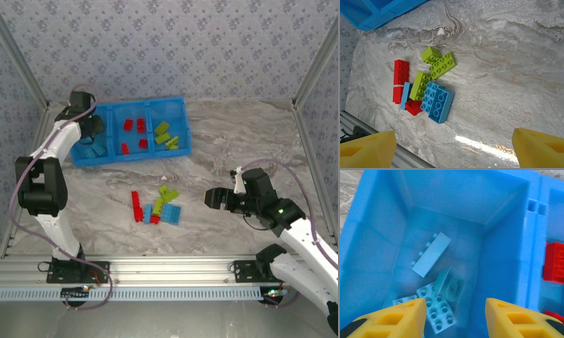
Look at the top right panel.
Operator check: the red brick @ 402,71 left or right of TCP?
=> left
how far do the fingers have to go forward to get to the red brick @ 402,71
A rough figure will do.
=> 10 in
